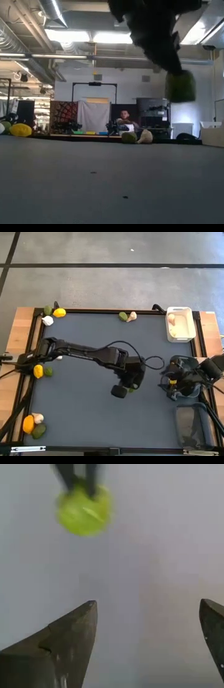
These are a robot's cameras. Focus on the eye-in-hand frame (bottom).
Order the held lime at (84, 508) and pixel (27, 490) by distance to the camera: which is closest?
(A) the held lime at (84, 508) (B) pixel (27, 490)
A
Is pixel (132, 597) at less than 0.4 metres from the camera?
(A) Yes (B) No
A
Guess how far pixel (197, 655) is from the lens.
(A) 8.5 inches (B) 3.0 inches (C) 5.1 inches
A
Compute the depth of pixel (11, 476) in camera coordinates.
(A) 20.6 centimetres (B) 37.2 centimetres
B
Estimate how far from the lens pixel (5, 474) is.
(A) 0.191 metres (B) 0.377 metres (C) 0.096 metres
B
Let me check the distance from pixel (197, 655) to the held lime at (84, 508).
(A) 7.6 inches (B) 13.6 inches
A
